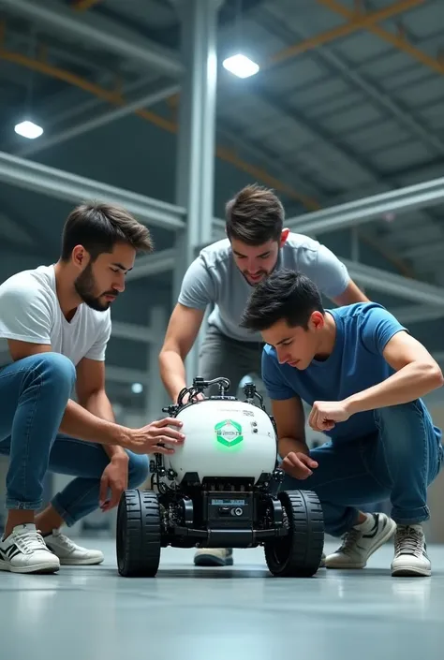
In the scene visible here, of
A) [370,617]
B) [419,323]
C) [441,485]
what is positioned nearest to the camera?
[370,617]

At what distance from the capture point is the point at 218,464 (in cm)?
162

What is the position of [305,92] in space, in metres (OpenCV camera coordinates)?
(0.68, -1.94, 6.91)

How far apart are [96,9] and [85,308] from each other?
4092 millimetres

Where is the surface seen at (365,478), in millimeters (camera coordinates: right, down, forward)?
(348, 360, 2055)

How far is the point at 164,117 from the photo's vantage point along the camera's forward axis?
7.00m

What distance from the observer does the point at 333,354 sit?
1915 mm

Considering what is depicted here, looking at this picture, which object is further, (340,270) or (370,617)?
(340,270)

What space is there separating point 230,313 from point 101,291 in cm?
52

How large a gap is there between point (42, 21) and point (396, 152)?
382cm

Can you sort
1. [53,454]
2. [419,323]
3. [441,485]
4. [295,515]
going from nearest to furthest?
[295,515] → [53,454] → [441,485] → [419,323]

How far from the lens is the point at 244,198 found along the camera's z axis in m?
2.14

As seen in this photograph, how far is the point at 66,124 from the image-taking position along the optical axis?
659 cm

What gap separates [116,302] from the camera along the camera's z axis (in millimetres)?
6836

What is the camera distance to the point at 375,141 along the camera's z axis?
24.1 feet

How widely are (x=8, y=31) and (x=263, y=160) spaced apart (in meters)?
2.57

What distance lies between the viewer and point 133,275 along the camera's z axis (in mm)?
4793

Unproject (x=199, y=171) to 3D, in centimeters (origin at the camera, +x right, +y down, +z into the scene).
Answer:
(-12, -82, 441)

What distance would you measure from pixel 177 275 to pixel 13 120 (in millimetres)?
2680

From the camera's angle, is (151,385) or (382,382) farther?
(151,385)

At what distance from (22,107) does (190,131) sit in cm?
233

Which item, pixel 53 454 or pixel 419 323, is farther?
pixel 419 323

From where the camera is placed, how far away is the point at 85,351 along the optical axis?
7.03 ft
